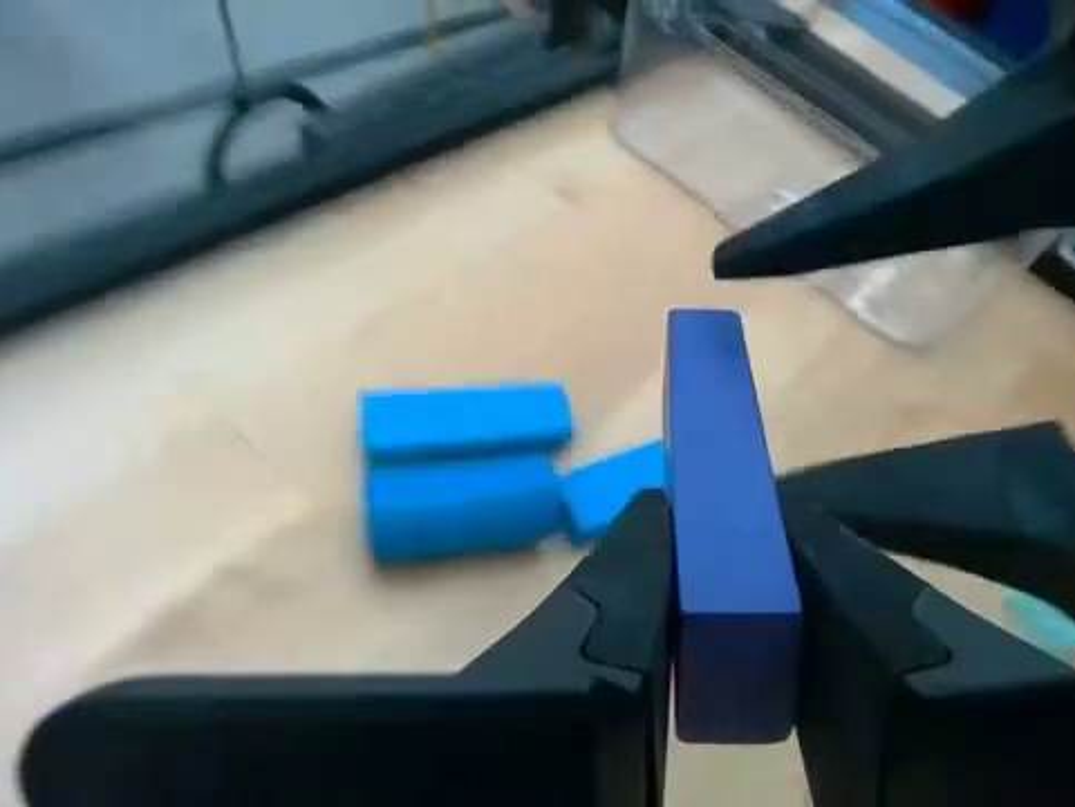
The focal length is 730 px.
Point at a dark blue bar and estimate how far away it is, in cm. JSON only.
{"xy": [726, 527], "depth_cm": 8.8}
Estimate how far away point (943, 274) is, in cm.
44.3
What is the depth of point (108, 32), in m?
1.424
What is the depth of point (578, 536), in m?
0.258
